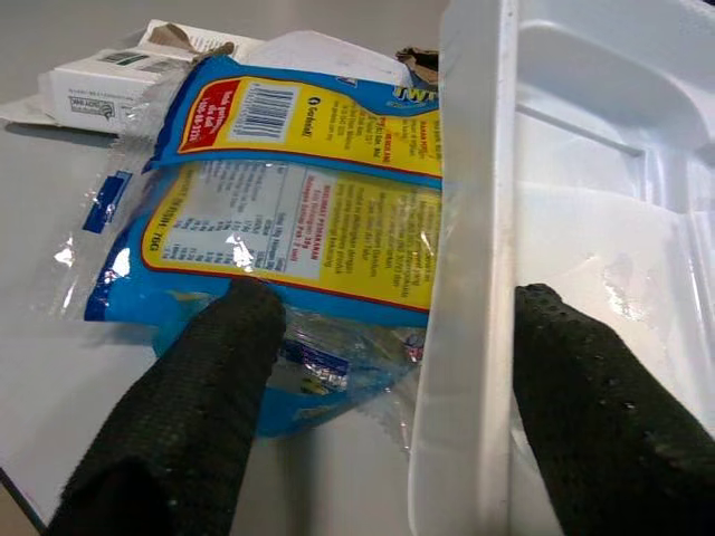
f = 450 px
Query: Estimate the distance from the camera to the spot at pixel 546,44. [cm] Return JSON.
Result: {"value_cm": 13.2}
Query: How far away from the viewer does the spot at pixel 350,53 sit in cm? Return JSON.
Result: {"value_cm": 19.8}
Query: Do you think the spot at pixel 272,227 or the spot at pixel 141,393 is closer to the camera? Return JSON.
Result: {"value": "spot at pixel 141,393"}
